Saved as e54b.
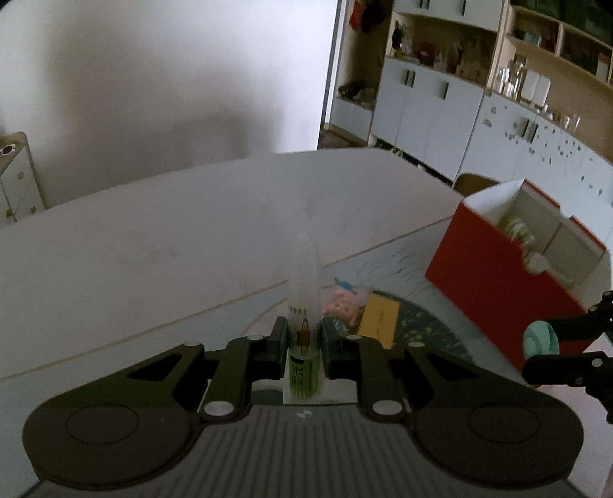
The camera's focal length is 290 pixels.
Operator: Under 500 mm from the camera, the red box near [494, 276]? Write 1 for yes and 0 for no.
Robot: 1
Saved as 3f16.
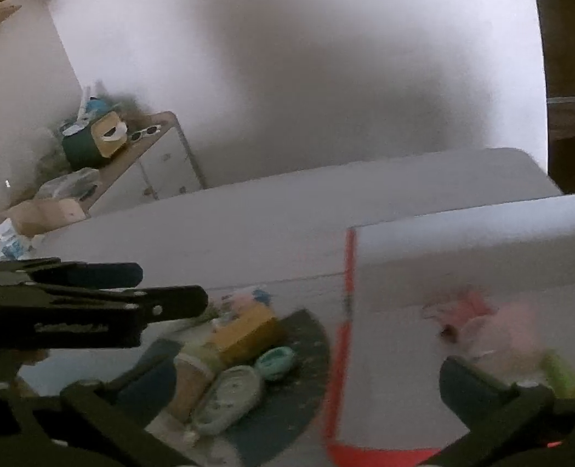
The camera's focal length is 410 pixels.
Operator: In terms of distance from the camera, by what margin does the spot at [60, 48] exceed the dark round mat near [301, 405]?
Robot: The depth offset of the spot at [60, 48] relative to the dark round mat near [301, 405] is 903 mm.
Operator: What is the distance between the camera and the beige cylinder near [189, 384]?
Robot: The range from the camera to the beige cylinder near [189, 384] is 358 mm.
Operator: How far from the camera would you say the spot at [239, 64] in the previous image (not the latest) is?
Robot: The spot at [239, 64] in the previous image (not the latest) lies at roughly 884 mm from the camera.
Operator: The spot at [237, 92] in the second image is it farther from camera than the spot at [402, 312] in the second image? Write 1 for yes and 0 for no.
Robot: 1
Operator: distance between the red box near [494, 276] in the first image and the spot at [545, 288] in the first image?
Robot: The straight-line distance between the red box near [494, 276] in the first image and the spot at [545, 288] in the first image is 58 mm.
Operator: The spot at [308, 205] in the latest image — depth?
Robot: The picture puts the spot at [308, 205] in the latest image at a depth of 626 mm.
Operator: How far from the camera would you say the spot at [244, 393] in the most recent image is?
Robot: The camera is separated from the spot at [244, 393] in the most recent image by 351 mm.
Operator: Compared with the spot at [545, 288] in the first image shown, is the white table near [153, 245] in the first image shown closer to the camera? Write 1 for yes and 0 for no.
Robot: 0
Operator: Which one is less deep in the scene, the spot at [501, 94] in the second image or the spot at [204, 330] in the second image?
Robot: Of the spot at [501, 94] in the second image and the spot at [204, 330] in the second image, the one in front from the camera's view is the spot at [204, 330] in the second image.
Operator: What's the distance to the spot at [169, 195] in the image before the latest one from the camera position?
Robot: The distance between the lens and the spot at [169, 195] in the image before the latest one is 387 mm.
